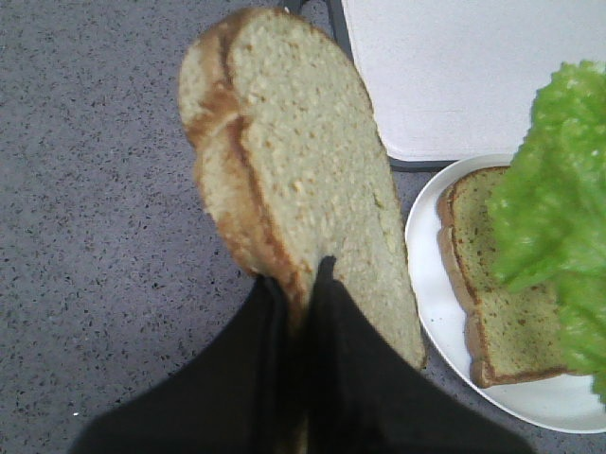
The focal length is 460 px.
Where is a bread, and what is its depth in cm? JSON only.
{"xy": [512, 328], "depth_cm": 27.2}
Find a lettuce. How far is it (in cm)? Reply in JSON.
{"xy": [547, 203], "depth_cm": 21.7}
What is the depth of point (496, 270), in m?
0.261
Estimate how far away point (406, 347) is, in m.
0.173
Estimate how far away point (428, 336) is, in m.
0.273
